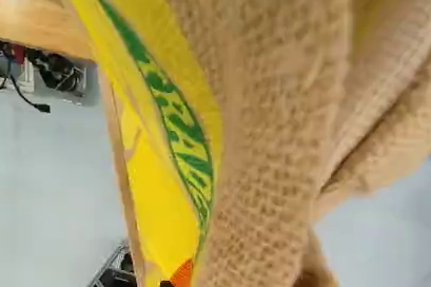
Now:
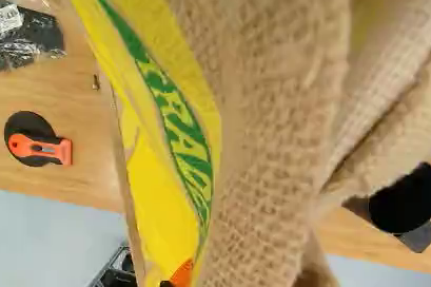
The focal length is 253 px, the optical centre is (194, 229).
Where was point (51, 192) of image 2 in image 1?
[29, 34]
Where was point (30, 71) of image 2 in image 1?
out of view
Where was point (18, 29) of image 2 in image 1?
out of view
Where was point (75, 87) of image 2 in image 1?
out of view
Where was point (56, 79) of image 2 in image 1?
out of view
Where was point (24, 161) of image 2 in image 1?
out of view
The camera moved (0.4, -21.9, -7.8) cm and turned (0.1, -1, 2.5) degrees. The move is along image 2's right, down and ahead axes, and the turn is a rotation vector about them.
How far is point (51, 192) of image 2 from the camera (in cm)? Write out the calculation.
Match in image 1: (29, 34)
Lens distortion: small
With the camera's turn undone = (29, 34) rotated by (-0.1, 1, -2.5) degrees = (27, 44)
Parallax in y = 44 - 192 = -148 px
Pixels from centre = 44 - 229 = -185 px
Depth = (focal length × move down - pixels from centre × move ahead) / parallax = (253 × (-21.9) - (-185) × (-7.8)) / (-148) = (-5540.7 - 1443) / (-148) = -6983.7 / (-148) = 47.2 cm
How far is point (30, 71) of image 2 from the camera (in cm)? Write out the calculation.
Match in image 1: out of view, so can't triangulate
Depth by eye ≈ 39.7 cm
